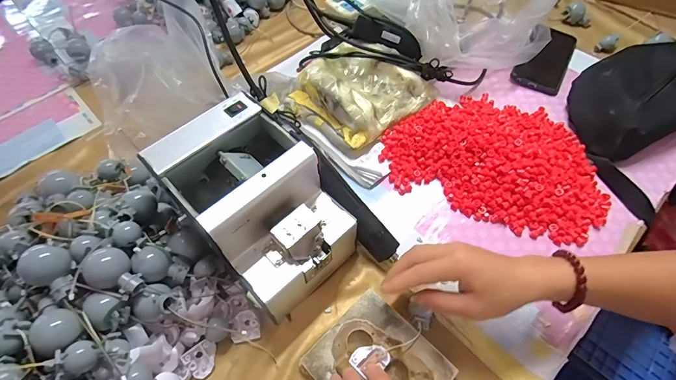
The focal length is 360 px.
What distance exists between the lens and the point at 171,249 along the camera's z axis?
0.384 meters

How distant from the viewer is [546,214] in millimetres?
459

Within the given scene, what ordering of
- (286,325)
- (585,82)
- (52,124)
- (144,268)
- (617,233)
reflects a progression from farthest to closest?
1. (52,124)
2. (585,82)
3. (617,233)
4. (286,325)
5. (144,268)

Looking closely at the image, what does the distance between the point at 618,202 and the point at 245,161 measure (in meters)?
0.482

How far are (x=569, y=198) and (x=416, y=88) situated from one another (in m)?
0.267

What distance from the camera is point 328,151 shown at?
0.529 m

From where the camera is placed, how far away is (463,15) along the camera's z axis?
737 millimetres

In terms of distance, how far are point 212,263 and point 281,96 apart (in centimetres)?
29.0

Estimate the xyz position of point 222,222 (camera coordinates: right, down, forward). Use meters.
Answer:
(-0.099, 0.028, 0.312)

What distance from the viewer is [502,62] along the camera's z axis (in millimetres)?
610

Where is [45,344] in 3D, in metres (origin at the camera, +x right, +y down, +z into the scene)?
(-0.239, 0.126, 0.297)

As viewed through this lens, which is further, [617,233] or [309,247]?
[617,233]

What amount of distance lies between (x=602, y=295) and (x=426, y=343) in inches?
6.48

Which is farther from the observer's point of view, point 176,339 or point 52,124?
point 52,124

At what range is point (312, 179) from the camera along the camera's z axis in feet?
1.310

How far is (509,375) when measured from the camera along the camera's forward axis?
37.0 centimetres

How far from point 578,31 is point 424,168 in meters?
0.533

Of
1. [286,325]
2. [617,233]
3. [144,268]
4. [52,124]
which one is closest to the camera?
[144,268]

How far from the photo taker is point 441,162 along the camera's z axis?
1.659 ft

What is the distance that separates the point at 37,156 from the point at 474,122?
675 millimetres

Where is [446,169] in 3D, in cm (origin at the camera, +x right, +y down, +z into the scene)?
(15.0, -2.8, 50.3)

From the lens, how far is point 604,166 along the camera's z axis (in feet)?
1.649

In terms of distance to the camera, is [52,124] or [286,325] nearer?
[286,325]
